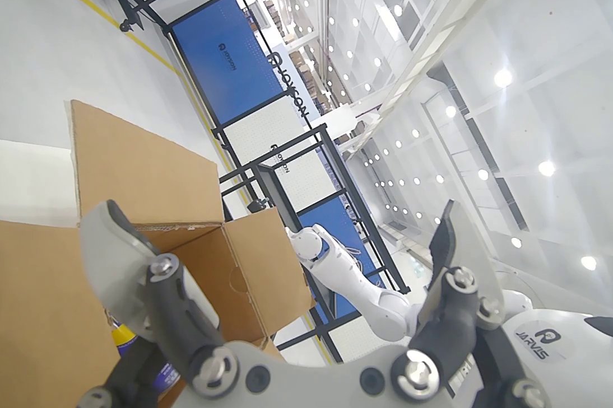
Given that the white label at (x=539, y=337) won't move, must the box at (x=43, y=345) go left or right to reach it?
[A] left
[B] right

B

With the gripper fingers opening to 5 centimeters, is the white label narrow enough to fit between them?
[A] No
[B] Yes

A

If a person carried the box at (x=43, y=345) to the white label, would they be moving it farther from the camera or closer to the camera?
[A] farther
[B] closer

A

